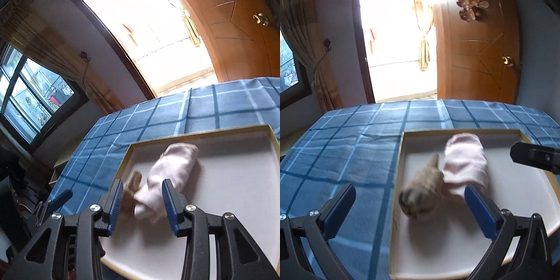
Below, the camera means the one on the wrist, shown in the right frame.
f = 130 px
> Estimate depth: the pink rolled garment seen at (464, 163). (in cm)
19.3
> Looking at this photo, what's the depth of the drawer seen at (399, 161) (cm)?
22.6
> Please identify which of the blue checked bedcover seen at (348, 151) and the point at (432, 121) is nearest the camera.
blue checked bedcover seen at (348, 151)
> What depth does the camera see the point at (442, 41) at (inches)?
43.9
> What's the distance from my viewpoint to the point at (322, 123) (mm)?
414
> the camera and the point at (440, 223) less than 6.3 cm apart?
No.
